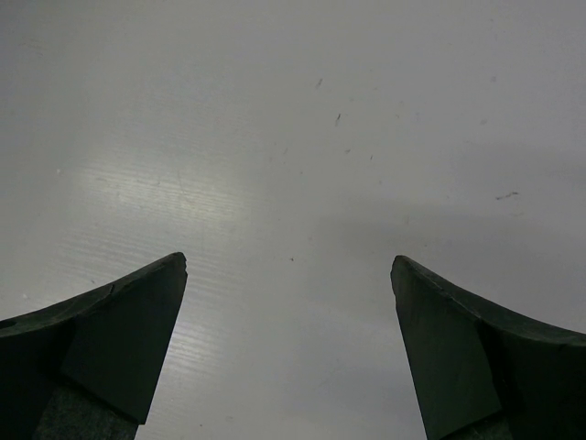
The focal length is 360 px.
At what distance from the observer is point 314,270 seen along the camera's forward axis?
0.285m

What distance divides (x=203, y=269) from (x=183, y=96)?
0.150 meters

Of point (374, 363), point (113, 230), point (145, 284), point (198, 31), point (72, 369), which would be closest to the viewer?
point (72, 369)

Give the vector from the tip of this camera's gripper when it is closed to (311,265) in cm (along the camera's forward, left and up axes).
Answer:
(13.7, -1.4, -1.9)

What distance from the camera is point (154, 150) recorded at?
0.305m

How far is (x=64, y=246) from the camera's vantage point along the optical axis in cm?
29.6

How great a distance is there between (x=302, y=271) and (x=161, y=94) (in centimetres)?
19.5

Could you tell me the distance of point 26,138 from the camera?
0.310m

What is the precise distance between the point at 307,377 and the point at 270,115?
0.697ft

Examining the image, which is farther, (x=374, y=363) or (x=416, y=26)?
(x=416, y=26)

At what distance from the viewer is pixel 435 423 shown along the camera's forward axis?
100 millimetres

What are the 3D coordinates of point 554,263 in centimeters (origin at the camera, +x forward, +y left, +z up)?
(27.9, -19.9, -3.6)

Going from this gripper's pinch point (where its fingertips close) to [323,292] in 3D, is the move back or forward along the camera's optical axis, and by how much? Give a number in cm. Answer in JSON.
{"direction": "forward", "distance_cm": 13.4}

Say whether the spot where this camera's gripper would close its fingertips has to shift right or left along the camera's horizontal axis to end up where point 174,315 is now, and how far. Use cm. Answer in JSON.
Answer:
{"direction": "left", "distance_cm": 4.3}

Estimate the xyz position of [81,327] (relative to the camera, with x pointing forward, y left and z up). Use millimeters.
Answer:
(81, 50, -25)

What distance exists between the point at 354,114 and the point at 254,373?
22.4 cm

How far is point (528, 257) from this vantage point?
0.281 m

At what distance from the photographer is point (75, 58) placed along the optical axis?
1.049 ft

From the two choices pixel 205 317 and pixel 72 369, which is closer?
pixel 72 369

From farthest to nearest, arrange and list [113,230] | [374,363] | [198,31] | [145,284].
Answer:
[198,31] → [113,230] → [374,363] → [145,284]

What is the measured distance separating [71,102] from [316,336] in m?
0.291

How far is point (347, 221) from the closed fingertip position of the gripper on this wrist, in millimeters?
148

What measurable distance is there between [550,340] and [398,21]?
1.047 feet

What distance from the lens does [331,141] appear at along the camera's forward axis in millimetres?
300

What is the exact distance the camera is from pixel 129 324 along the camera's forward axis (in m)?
0.103

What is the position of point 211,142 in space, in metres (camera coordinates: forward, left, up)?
(0.304, 0.075, 0.064)
